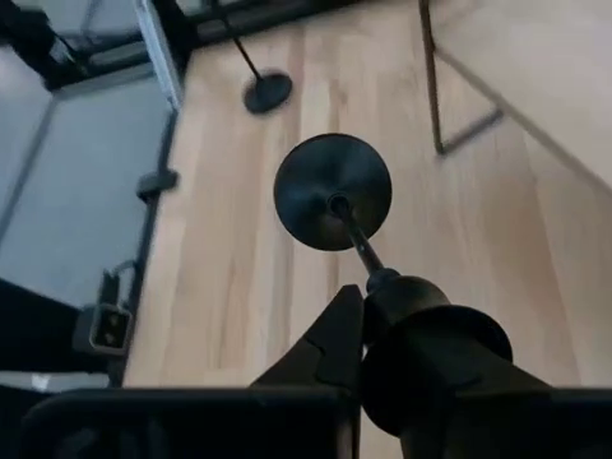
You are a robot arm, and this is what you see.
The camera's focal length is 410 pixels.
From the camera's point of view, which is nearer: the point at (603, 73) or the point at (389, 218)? The closer one is the point at (603, 73).
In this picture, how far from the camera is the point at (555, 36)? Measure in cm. Its depth is about 25.1 cm.
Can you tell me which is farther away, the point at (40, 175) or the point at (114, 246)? The point at (40, 175), I'd say.
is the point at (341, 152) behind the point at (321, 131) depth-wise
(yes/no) no
